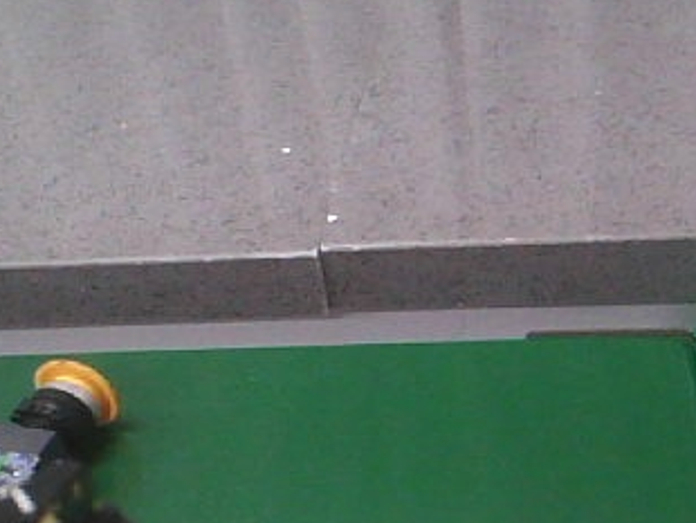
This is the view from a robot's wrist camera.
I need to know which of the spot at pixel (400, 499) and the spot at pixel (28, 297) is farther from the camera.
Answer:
spot at pixel (28, 297)
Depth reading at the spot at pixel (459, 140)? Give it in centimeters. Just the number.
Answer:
64.1
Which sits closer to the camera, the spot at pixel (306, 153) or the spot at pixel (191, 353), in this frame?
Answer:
spot at pixel (191, 353)
